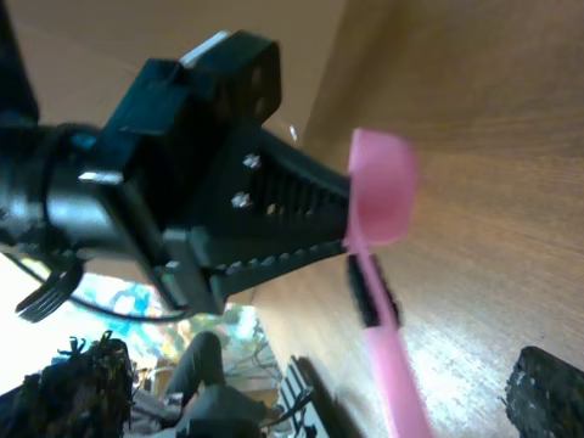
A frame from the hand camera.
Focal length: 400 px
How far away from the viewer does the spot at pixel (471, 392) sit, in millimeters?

283 mm, roughly.

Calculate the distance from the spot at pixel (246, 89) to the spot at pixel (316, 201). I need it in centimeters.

Somewhere around 7.3 cm.

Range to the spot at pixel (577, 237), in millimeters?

237 mm.

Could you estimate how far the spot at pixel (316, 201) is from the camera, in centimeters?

It's about 16.7 cm away.

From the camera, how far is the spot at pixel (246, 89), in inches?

About 7.8 in.

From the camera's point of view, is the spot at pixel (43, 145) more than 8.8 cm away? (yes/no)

yes

